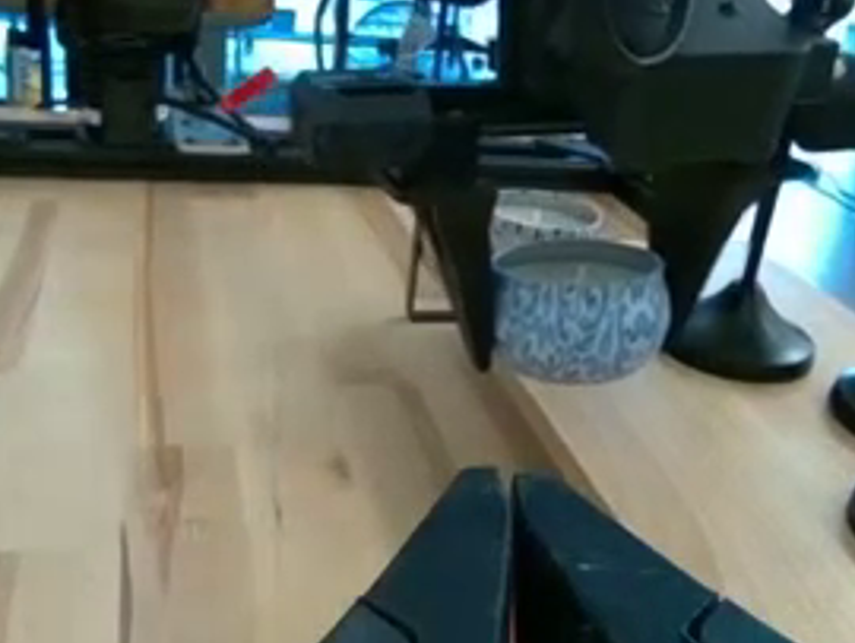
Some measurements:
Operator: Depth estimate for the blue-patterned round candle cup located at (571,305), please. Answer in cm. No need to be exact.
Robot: 32 cm
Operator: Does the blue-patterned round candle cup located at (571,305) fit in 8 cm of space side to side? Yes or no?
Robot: yes
